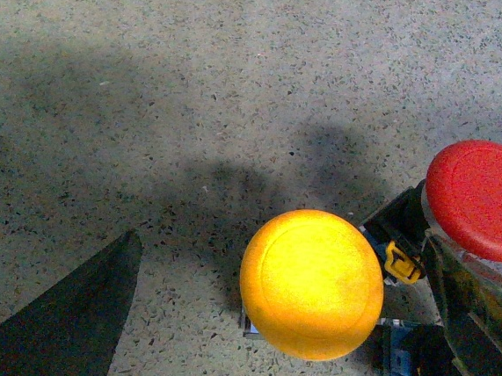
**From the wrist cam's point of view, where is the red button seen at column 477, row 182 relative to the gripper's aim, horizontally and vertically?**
57 millimetres right, 16 millimetres up.

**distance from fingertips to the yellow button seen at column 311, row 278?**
~18 millimetres.

